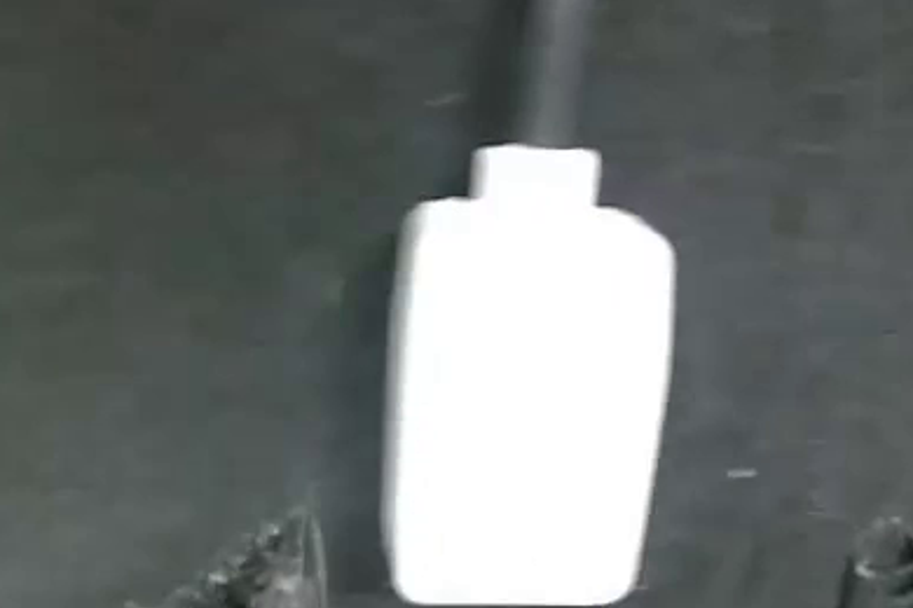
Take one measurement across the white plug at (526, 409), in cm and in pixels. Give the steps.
True span ≈ 5.6 cm
Edge pixels: (518, 604), (539, 148)
Span in pixels = √((539 − 518)² + (604 − 148)²) = 456 px
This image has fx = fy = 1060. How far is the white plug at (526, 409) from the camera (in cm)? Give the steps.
Depth = focal length × true span ÷ span in pixels = 1060 × 5.6 ÷ 456 = 13.0 cm
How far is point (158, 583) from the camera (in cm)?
14.4
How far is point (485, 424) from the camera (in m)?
0.127
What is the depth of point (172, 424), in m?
0.137
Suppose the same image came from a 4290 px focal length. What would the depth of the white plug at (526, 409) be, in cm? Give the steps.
Depth = focal length × true span ÷ span in pixels = 4290 × 5.6 ÷ 456 = 52.7 cm
